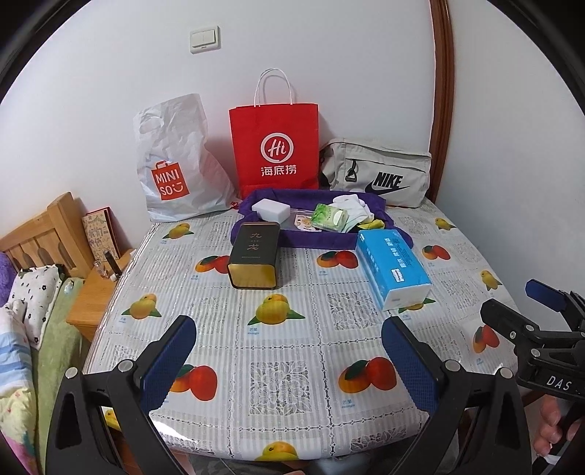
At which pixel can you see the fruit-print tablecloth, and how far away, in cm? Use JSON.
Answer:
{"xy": [285, 329], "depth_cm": 32.5}

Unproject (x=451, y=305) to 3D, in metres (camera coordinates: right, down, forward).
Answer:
(0.305, 0.097, 0.333)

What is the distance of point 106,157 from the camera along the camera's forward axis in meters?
0.55

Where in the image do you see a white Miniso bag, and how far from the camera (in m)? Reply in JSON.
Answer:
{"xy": [176, 164], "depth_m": 0.443}

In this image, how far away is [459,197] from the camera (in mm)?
633

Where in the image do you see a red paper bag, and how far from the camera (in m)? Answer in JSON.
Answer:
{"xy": [276, 144], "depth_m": 0.535}

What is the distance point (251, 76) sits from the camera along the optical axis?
1.626ft

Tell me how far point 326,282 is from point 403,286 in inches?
5.48

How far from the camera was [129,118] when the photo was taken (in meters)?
0.49

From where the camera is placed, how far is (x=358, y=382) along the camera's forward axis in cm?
25.5

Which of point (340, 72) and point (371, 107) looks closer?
point (340, 72)

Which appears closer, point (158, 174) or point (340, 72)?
point (158, 174)

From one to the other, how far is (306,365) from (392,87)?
0.82 meters

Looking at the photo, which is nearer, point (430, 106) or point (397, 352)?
point (397, 352)

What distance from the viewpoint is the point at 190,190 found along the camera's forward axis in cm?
49.8

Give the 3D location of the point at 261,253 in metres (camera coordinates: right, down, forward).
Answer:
(-0.045, -0.001, 0.366)

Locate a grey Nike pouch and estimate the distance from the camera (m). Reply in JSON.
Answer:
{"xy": [380, 172], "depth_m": 0.563}

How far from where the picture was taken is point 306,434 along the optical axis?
0.20 meters

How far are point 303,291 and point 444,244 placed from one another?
1.289 feet

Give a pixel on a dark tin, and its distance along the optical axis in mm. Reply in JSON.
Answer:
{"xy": [254, 258], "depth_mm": 358}

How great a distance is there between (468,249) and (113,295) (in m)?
0.86

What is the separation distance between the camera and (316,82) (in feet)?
1.74

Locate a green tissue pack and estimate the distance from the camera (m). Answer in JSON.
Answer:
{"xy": [330, 217], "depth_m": 0.481}
